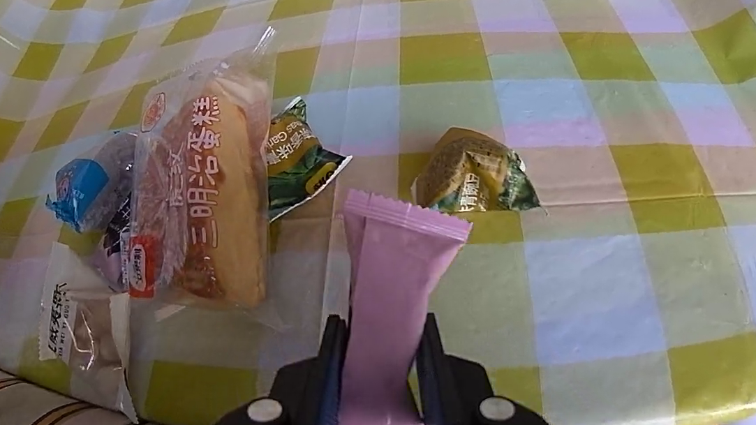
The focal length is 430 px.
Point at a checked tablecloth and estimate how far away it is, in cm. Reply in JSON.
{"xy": [525, 9], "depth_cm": 28.3}
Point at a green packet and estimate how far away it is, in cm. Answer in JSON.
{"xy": [298, 155], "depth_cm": 20.5}
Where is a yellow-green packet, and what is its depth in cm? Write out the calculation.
Location: (472, 176)
Opposite edges: (420, 172), (524, 168)
Size in the image = √((524 - 420)² + (172 - 168)²) = 104 px
True size ≈ 4.3 cm
Distance = focal length · true size / size in the image = 430 · 4.3 / 104 = 17.8 cm
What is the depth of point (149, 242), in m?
0.155
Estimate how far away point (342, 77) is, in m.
0.262
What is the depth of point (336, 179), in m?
0.216
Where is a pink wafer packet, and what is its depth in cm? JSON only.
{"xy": [389, 295], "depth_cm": 10.7}
